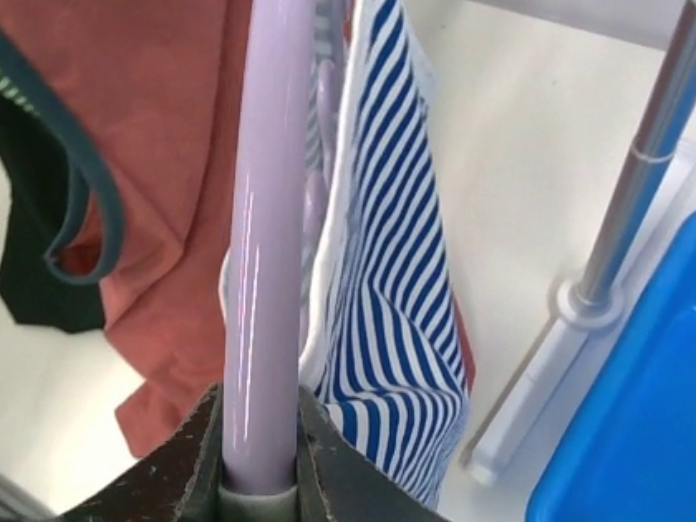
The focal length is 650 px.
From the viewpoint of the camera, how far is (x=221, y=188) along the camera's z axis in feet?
1.726

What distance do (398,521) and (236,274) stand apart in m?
0.048

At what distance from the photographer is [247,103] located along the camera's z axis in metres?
0.112

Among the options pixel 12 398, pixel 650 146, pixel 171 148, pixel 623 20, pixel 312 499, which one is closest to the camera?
pixel 312 499

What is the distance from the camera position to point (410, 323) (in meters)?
0.203

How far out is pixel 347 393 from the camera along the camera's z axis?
0.171m

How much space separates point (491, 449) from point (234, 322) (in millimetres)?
497

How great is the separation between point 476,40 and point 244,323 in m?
0.716

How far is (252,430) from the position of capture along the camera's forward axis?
0.322ft

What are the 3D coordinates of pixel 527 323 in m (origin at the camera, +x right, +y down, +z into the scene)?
(0.164, 0.059, 0.617)

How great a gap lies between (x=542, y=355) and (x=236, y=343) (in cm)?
52.3

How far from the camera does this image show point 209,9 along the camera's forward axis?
0.417 metres

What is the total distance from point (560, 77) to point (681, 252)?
0.293 metres

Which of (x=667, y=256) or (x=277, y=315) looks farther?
(x=667, y=256)

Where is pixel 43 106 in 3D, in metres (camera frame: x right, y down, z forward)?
(-0.179, -0.091, 0.370)

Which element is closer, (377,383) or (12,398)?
(377,383)

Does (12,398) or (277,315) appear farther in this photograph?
(12,398)

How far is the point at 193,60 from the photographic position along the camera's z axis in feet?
1.419

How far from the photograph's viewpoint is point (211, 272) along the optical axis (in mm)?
568

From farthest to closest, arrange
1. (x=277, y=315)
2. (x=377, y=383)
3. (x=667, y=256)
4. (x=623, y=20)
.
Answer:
(x=623, y=20) > (x=667, y=256) > (x=377, y=383) > (x=277, y=315)

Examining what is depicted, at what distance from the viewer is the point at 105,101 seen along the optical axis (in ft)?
1.316

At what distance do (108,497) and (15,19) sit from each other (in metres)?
0.330

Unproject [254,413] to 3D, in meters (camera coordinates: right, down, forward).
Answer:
(-0.015, 0.024, 0.099)
